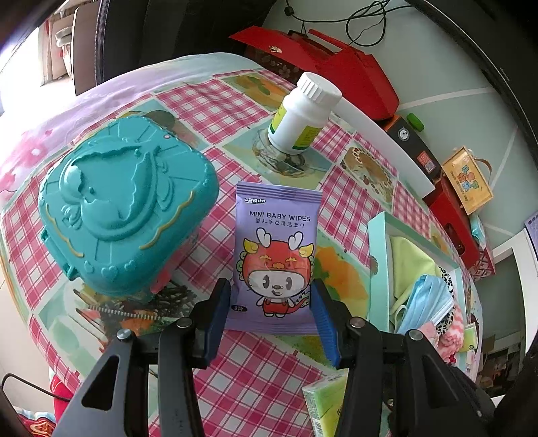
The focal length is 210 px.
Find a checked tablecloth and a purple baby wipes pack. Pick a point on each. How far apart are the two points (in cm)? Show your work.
Checked tablecloth: at (262, 376), depth: about 13.0 cm
Purple baby wipes pack: at (274, 255), depth: about 12.4 cm
Gap in the image plane: about 9.7 cm
Depth gap = 13.0 - 12.4 = 0.6 cm
Total distance = sqrt(gap in the image plane^2 + depth gap^2) = sqrt(9.7^2 + 0.6^2) = 9.7 cm
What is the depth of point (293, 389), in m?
0.132
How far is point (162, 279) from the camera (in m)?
0.104
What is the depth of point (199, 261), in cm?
15.6
